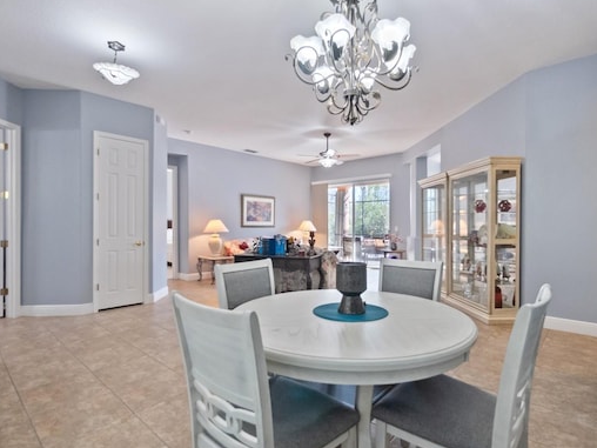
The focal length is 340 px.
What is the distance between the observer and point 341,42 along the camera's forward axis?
1.97 meters

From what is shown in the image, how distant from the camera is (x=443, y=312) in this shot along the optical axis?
164 cm

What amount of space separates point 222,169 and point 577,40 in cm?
622

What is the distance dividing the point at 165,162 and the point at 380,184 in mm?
4952

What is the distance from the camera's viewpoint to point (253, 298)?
221 cm

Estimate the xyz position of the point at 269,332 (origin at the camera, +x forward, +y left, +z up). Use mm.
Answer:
(1367, 112, -437)

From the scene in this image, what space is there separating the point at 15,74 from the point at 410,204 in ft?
21.7

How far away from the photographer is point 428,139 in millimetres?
6254

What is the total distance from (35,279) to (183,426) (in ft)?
11.6

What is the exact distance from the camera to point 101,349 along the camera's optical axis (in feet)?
10.6

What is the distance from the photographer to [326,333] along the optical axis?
1.35m

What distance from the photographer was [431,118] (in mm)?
5158

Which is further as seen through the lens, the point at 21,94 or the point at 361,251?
the point at 361,251

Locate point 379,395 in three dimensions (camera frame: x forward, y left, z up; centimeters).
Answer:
(154, -38, -80)

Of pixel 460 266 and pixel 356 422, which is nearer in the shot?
pixel 356 422

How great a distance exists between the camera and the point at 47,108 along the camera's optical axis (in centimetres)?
445

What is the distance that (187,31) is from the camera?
2.98 meters

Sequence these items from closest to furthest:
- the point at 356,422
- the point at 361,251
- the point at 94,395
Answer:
the point at 356,422 → the point at 94,395 → the point at 361,251

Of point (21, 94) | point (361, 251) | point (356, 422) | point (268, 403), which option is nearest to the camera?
point (268, 403)

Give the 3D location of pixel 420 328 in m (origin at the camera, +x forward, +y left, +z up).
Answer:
(1.40, -0.52, -0.44)

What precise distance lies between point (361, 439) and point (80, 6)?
134 inches

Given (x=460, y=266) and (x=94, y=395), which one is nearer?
(x=94, y=395)

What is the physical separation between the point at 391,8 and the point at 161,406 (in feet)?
10.7
